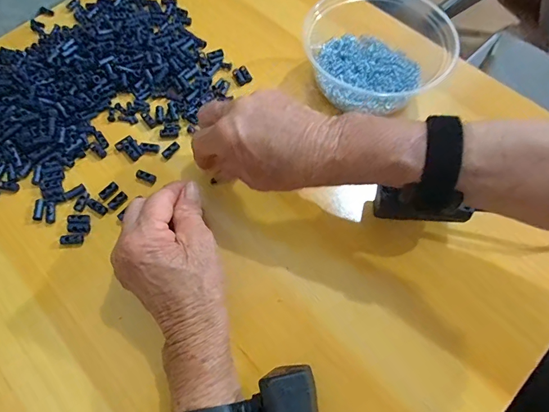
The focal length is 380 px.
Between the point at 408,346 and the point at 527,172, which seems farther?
the point at 408,346

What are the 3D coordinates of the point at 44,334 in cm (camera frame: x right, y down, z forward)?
(-18.2, 10.2, 28.9)

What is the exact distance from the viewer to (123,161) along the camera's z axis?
35.7cm

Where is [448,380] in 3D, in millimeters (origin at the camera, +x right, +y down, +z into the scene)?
(127, 128, 291)

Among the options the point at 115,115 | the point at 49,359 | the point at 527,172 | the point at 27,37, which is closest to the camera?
the point at 527,172

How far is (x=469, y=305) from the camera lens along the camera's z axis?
0.32 metres

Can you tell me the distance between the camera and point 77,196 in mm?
337

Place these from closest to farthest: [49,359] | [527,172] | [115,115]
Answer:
[527,172] → [49,359] → [115,115]

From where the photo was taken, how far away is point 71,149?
35.1 cm

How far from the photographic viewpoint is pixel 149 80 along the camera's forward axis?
39.0 centimetres

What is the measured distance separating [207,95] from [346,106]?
13.9 centimetres

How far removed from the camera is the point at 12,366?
27.8cm

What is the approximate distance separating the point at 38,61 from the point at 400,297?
43.0 centimetres

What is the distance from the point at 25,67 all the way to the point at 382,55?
0.38 meters

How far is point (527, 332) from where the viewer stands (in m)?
0.31

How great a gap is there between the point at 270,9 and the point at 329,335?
1.217ft

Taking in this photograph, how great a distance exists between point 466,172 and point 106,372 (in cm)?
28.7

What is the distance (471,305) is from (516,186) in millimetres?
124

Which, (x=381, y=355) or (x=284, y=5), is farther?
(x=284, y=5)

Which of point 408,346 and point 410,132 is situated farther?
point 408,346

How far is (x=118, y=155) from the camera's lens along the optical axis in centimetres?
35.9

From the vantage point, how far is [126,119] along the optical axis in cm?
37.6

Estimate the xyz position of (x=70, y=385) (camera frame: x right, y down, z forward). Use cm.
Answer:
(-15.3, 13.5, 27.6)
